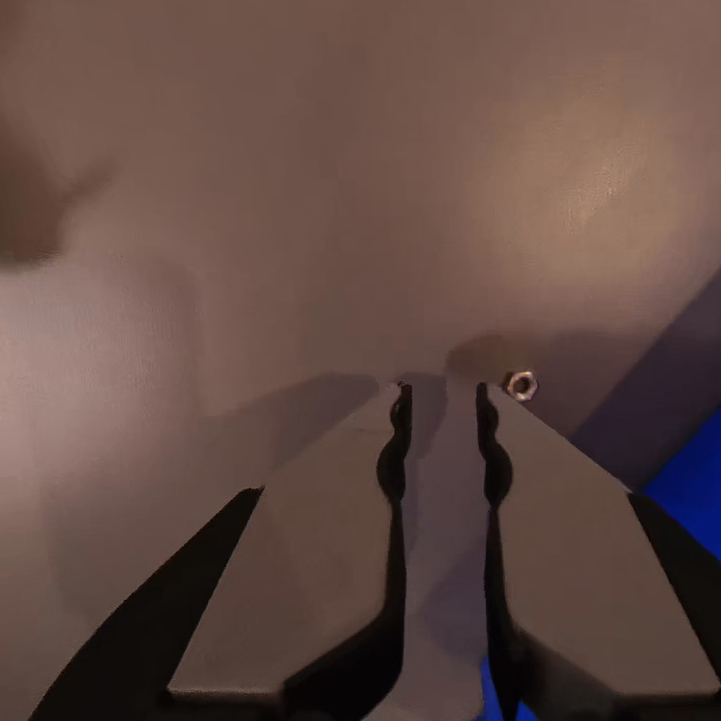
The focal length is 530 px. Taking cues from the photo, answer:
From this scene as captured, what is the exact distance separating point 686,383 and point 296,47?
0.158 m

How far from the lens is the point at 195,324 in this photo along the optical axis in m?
0.177

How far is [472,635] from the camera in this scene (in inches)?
7.63

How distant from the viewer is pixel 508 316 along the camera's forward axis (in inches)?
6.78

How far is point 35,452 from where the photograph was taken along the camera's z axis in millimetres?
187

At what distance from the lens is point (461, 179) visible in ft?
0.545

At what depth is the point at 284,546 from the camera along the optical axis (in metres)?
0.083

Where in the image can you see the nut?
[519,386]

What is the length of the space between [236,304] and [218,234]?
0.066 ft

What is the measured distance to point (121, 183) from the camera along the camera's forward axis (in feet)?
0.562

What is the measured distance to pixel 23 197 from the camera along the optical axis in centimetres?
17.3

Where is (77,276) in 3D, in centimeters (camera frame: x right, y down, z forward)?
(-7.9, -2.1, 17.6)

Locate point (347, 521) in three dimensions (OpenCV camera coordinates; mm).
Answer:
(-1, 27, 86)

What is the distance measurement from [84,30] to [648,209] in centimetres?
16.3
